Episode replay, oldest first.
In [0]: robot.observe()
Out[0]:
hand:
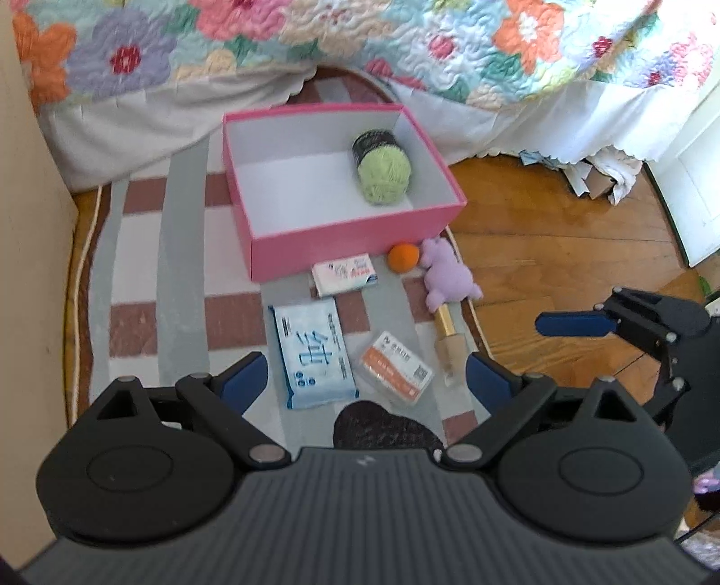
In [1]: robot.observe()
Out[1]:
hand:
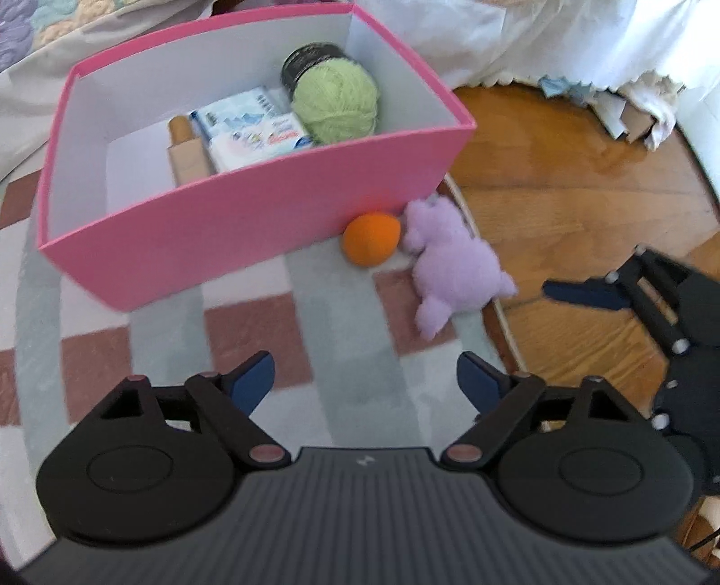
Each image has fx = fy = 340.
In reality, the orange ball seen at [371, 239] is 0.045 m wide.
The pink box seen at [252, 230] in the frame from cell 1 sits 0.203 m from the camera.
